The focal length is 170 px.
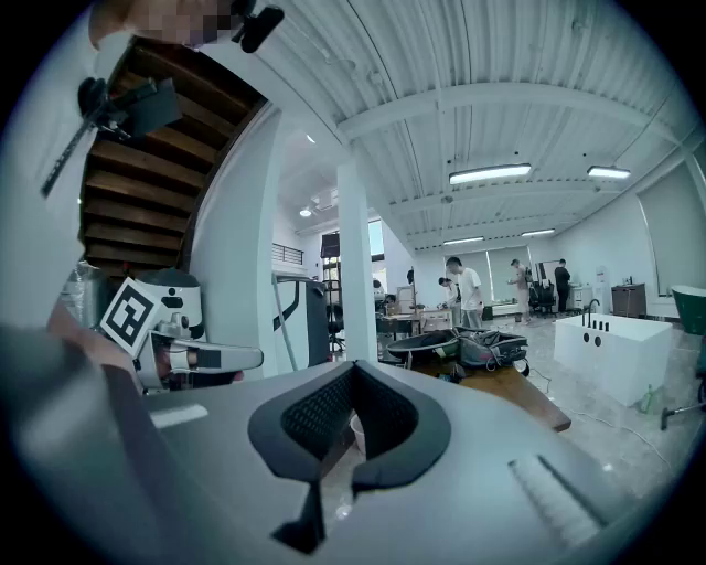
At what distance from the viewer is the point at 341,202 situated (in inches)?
64.19

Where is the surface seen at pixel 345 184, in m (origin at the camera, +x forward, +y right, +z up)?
(1.630, -0.093, 1.019)

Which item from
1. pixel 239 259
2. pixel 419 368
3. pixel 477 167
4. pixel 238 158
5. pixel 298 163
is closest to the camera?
pixel 419 368

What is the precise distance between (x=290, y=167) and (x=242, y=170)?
68.02 inches

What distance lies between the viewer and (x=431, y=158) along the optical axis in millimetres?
1848

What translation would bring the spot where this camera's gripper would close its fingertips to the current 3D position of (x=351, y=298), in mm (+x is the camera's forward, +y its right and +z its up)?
(1389, -22, -109)

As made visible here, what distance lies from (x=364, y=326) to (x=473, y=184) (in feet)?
9.544

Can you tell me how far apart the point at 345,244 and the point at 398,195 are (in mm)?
1956

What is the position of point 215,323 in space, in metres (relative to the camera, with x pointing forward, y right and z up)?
(1.068, -1.092, -0.341)

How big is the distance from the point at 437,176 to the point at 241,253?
9.124ft

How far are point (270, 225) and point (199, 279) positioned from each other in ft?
4.059

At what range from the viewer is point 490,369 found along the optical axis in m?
0.611

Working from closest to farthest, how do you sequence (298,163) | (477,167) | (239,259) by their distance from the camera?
1. (239,259)
2. (477,167)
3. (298,163)

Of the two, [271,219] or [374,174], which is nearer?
[271,219]

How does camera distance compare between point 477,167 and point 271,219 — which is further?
point 477,167

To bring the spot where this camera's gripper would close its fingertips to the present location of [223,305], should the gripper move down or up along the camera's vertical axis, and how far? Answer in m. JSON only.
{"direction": "down", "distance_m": 0.120}

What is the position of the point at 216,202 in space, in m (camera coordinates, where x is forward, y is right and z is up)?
(1.302, -1.383, 0.785)

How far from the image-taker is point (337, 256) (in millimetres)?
2183

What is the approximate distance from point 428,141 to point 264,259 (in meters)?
2.229

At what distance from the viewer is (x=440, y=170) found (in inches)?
81.10

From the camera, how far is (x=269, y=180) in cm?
89.4

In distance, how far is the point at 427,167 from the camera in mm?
2026

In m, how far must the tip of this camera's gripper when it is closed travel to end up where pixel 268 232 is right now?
0.974

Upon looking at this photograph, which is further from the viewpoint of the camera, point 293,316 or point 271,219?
point 293,316

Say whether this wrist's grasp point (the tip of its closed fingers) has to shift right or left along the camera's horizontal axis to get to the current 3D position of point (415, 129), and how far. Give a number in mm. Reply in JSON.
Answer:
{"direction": "right", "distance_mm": 686}

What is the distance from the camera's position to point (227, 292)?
96.0 cm

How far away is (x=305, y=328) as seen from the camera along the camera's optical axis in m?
1.357
